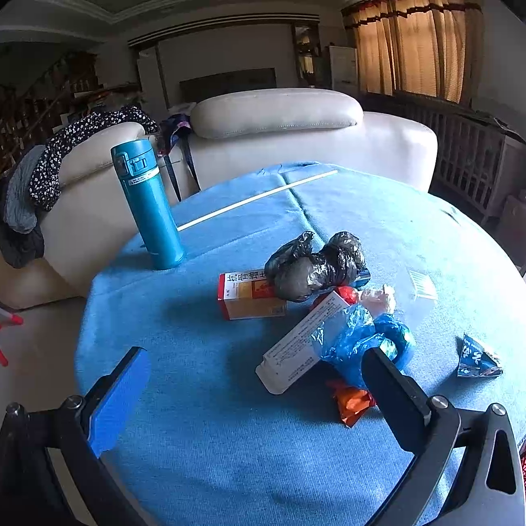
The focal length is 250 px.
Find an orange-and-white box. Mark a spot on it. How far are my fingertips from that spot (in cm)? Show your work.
Where the fingertips would meet: pixel (253, 342), depth ~ 13.1 cm
Orange-and-white box: pixel (244, 294), depth ~ 28.5 cm
Forward = object depth - fingertip depth = 28.5 - 13.1 = 15.4 cm
Right of the fingertips ~ -1.0 cm
Down from the fingertips ~ -1.5 cm
Distance = sqrt(forward**2 + right**2 + down**2) = sqrt(15.4**2 + (-1.0)**2 + (-1.5)**2) = 15.5 cm
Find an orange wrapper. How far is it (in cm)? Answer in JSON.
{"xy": [355, 400], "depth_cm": 19.9}
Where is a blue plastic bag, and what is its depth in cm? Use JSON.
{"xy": [341, 340], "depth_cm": 18.3}
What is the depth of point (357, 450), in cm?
17.7
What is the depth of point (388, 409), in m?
0.075
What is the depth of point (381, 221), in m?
0.445
